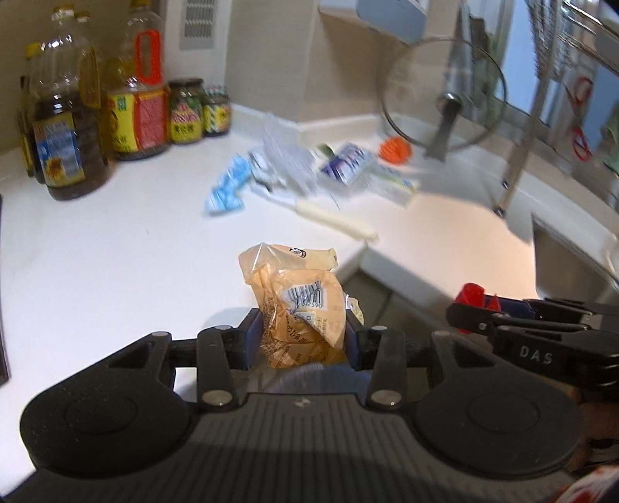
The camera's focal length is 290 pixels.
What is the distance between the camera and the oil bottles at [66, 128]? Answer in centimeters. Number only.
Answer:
26
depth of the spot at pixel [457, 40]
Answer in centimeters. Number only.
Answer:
56
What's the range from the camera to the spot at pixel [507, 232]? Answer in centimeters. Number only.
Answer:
42
